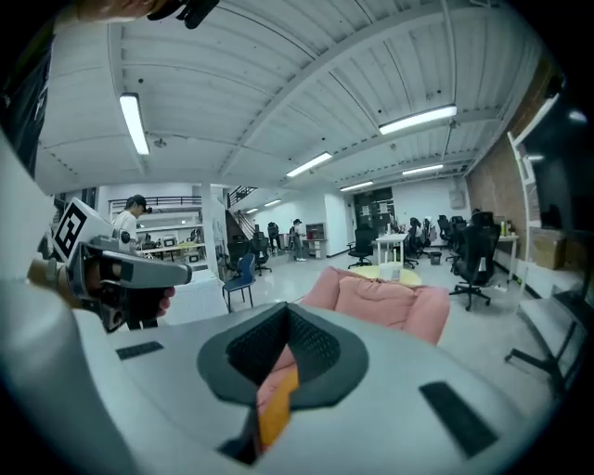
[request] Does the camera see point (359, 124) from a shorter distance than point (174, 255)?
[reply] Yes
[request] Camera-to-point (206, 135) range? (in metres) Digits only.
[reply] 1.79
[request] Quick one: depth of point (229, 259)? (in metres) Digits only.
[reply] 2.66
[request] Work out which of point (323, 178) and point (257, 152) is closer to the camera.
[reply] point (257, 152)
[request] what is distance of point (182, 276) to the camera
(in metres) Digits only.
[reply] 0.13
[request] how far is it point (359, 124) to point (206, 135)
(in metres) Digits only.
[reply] 2.57
